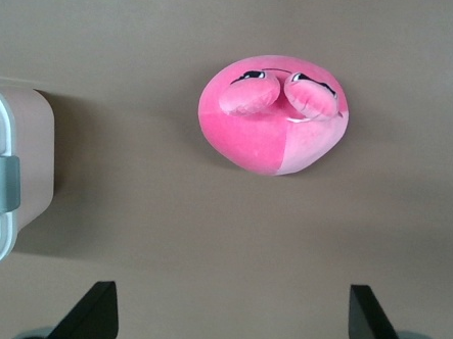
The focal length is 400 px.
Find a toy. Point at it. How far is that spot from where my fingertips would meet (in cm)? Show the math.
Where the fingertips would meet: pixel (237, 294), depth ≈ 16.4 cm
Toy: pixel (273, 110), depth ≈ 41.8 cm
Ahead = object depth - fingertip depth = 41.8 - 16.4 = 25.4 cm
Right of the fingertips ≈ 2.2 cm
Down from the fingertips ≈ -10.2 cm
Distance = sqrt(ahead^2 + right^2 + down^2) = sqrt(25.4^2 + 2.2^2 + (-10.2)^2) = 27.5 cm
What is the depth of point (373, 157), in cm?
57.2
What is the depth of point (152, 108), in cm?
56.9
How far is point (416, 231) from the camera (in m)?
0.591
